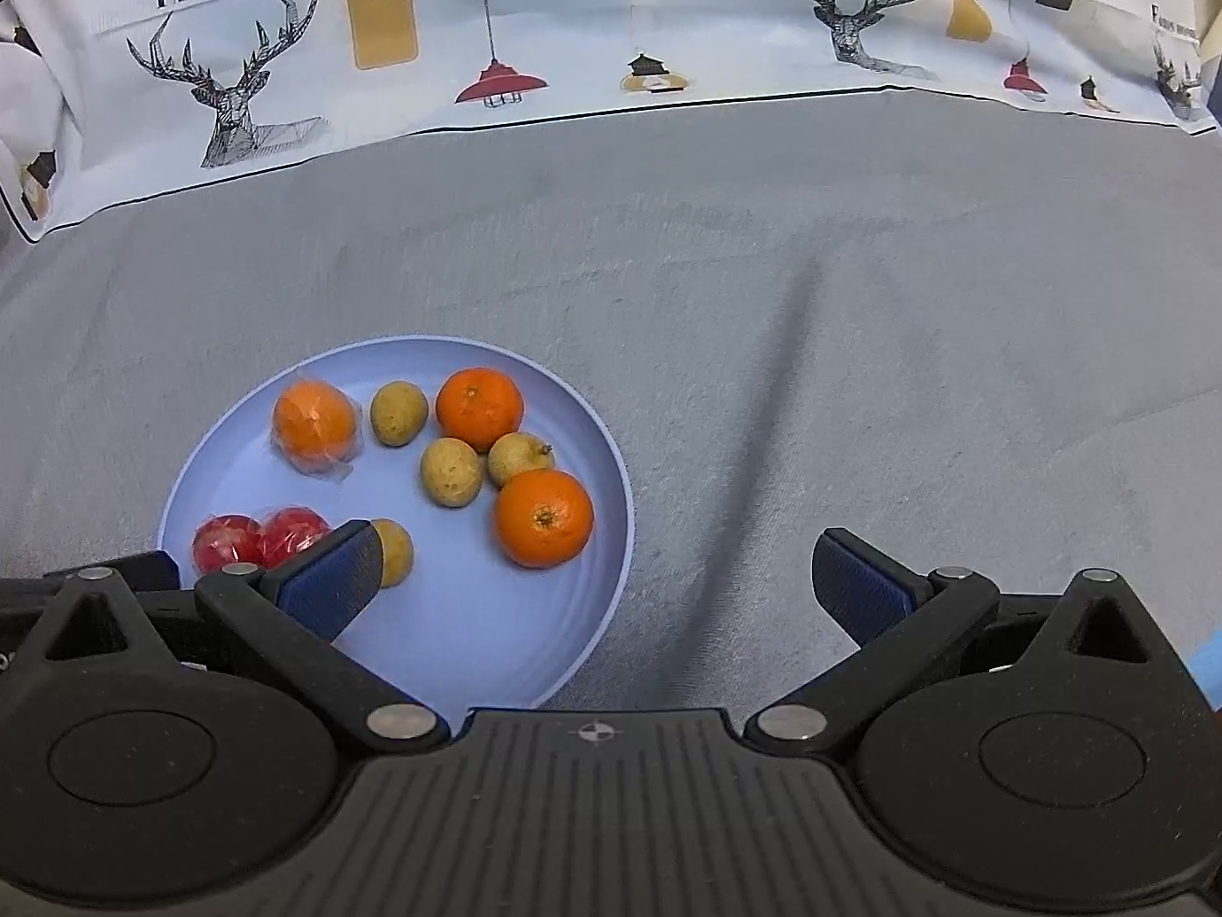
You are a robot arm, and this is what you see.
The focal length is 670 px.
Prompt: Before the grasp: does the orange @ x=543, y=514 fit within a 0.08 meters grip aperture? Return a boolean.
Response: True

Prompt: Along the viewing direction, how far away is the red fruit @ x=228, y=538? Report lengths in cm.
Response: Close to 23.3 centimeters.

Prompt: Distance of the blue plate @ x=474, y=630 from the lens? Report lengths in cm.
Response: About 23.9 centimeters from the camera.

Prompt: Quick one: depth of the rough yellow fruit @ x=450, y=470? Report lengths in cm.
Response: Maybe 26.7 centimeters.

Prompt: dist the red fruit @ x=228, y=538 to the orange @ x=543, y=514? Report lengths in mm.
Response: It comes to 128 millimeters.

